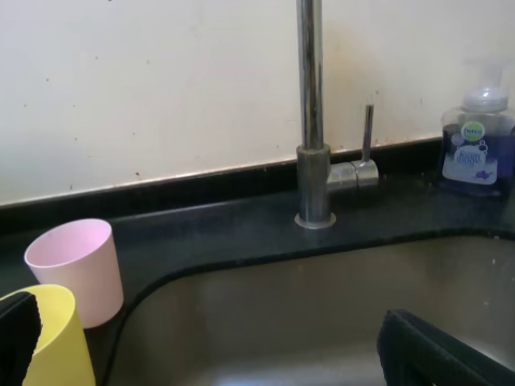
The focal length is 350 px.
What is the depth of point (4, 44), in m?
0.431
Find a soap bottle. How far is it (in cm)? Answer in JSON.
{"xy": [483, 124], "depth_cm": 39.4}
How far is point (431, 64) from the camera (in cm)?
44.9
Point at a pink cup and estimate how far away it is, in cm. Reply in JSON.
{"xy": [73, 240], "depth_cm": 34.7}
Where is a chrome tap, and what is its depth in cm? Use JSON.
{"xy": [323, 177], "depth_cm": 39.2}
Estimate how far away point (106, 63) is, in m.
0.442
